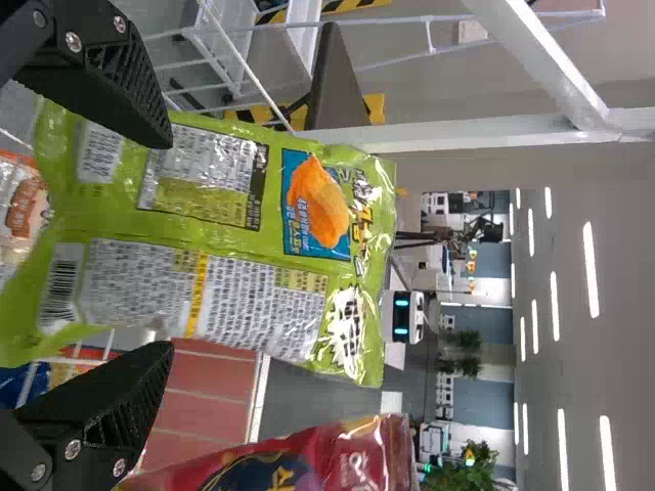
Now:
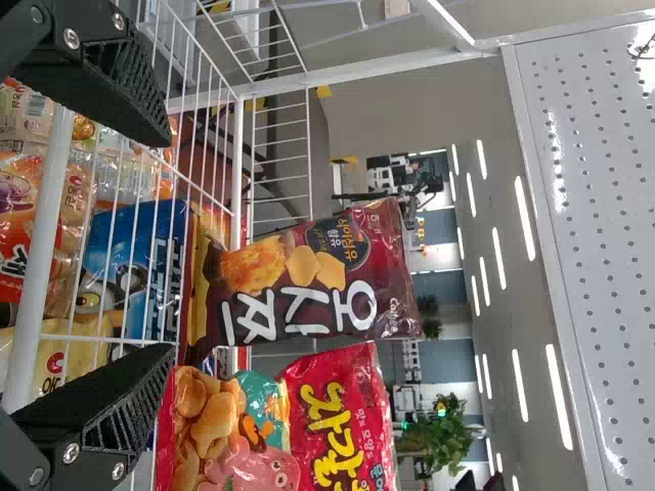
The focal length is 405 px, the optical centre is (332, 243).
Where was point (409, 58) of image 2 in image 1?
[474, 130]
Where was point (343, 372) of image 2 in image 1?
out of view
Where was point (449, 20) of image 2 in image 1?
[567, 72]
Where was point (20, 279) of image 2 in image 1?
out of view
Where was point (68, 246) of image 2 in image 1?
out of view
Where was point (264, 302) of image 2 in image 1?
out of view
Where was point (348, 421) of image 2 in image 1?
out of view
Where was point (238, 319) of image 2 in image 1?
out of view
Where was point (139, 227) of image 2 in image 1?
out of view
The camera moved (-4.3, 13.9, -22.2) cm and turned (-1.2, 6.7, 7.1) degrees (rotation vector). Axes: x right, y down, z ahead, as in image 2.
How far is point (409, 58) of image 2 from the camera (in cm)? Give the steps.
Match in image 1: (474, 130)
Lens distortion: small
Without the rotation = (474, 130) rotated by (1.2, -6.7, -7.1) degrees = (409, 111)
Shift in y = 111 - 58 = 53 px
Pixels from centre = 111 - 243 = -132 px
Depth = (focal length · move down - pixels from centre · move ahead) / shift = (405 · 13.9 - (-132) · (-22.2)) / 53 = (5629.5 - 2930.4) / 53 = 2699.1 / 53 = 50.9 cm
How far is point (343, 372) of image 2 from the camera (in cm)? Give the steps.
Match in image 1: out of view, so can't triangulate
Estimated depth ≈ 40.6 cm
